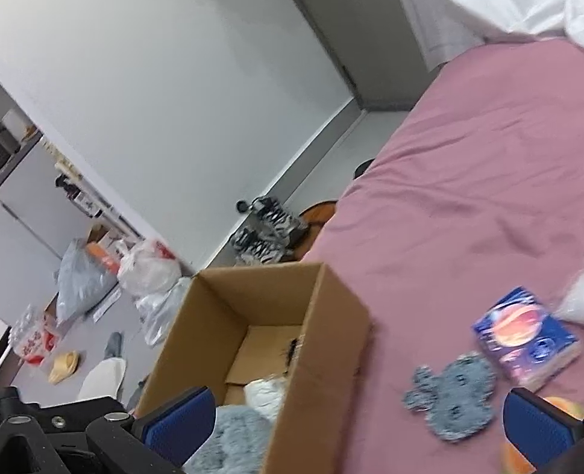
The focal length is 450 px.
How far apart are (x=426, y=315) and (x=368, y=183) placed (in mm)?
220

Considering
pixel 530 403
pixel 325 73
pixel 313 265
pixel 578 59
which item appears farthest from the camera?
pixel 325 73

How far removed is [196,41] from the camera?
1.338 metres

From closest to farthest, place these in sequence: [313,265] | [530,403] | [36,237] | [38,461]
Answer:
[38,461], [530,403], [313,265], [36,237]

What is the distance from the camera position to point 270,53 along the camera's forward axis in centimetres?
150.0

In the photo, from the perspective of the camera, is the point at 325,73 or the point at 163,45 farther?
the point at 325,73

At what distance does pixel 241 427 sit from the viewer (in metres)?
0.320

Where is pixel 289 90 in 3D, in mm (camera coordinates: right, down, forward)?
(-19, -531, 1571)

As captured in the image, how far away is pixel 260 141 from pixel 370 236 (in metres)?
1.133

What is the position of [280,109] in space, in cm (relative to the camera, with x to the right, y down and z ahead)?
(-4.9, -45.3, 156.7)

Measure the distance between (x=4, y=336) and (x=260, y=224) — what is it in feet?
7.174

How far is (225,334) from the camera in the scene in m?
0.452

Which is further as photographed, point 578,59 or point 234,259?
point 234,259

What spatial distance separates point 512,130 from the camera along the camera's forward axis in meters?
0.456

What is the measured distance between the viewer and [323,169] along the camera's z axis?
1.623m

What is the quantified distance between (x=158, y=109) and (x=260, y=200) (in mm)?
437

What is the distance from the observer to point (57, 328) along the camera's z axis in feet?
6.645

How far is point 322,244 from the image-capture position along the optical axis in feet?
1.708

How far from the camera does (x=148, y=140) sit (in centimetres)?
131.3

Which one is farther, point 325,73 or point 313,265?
point 325,73

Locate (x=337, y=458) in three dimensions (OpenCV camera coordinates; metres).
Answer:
(0.033, 0.176, 0.329)

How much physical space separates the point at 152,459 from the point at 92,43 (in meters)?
1.368

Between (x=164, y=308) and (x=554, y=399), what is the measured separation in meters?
1.322
